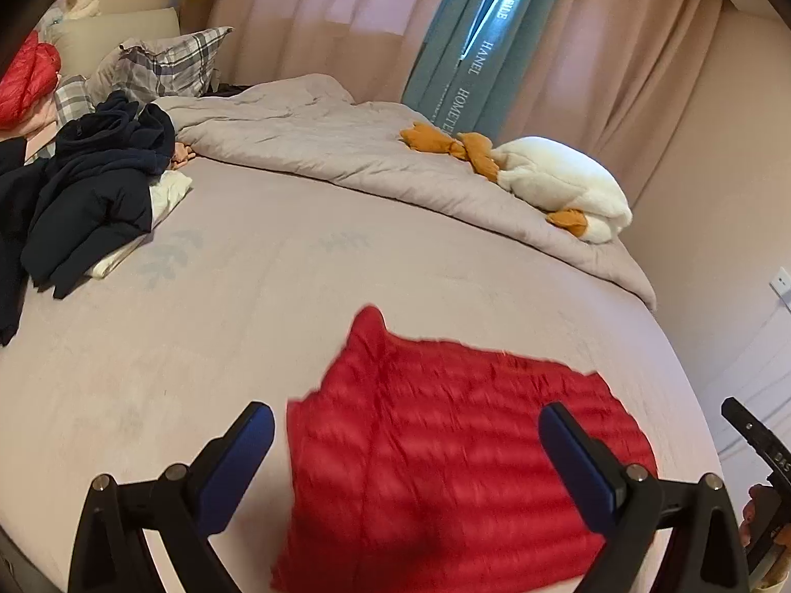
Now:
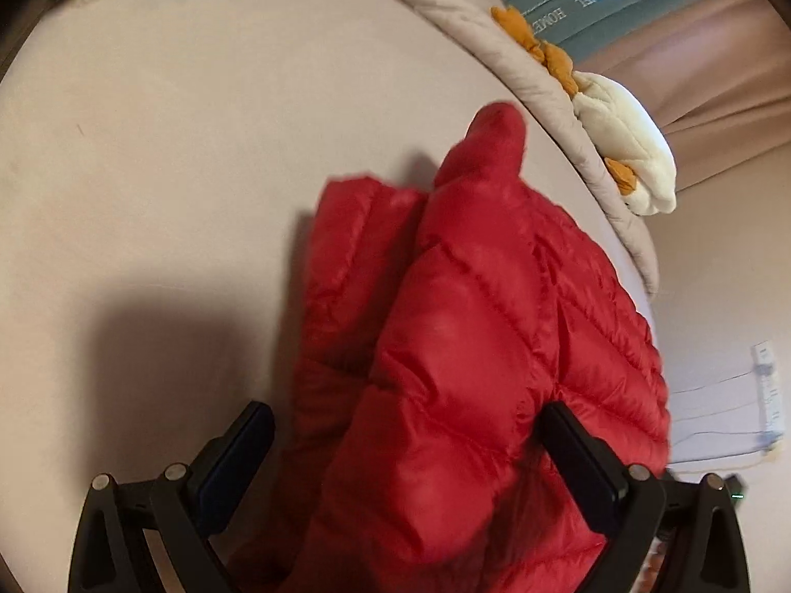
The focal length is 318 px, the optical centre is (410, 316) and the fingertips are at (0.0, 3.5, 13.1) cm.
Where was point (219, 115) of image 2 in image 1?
[232, 370]
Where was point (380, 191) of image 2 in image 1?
[316, 399]
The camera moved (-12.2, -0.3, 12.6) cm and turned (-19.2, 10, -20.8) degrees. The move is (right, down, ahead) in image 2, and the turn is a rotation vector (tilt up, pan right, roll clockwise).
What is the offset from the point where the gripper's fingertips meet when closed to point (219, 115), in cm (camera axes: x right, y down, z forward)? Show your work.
Same point in image 1: (232, 370)
Lens distortion: too large to triangulate
Depth by eye ≈ 12.2 cm
Right of the camera ≈ -10.3 cm
Down from the camera ≈ -10.9 cm
From the fingertips = (right, down, depth) − fingertips = (-10.3, -10.9, 12.2) − (0.0, 3.5, 13.1) = (-10.3, -14.4, -0.9) cm
Would closing now pinch that exact spot? no
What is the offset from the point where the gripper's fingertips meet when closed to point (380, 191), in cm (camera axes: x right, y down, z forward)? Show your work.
Same point in image 1: (316, 399)
Lens distortion: too large to triangulate
Depth by eye ≈ 12.3 cm
Right of the camera ≈ -1.2 cm
Down from the camera ≈ -5.1 cm
From the fingertips = (right, down, depth) − fingertips = (-1.2, -5.1, 12.3) − (0.0, 3.5, 13.1) = (-1.2, -8.6, -0.8) cm
Would closing now pinch that exact spot? no
